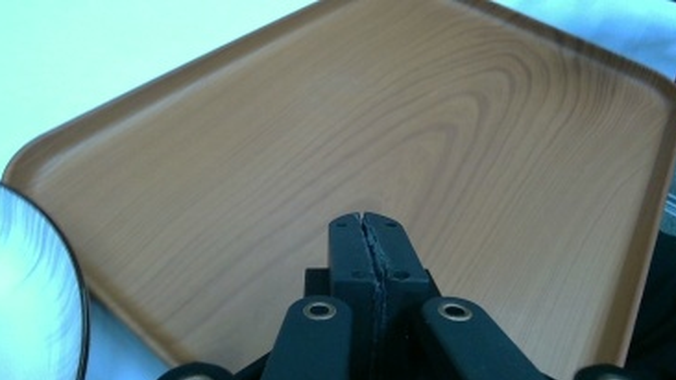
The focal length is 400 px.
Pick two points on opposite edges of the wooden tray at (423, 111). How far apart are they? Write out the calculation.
Real size ≈ 34.5 cm
Edges: (6, 171), (663, 196)
Apparent size = sqrt((663 - 6)^2 + (196 - 171)^2) = 657 px
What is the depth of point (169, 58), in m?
0.266
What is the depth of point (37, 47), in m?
0.256
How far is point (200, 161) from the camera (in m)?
0.209
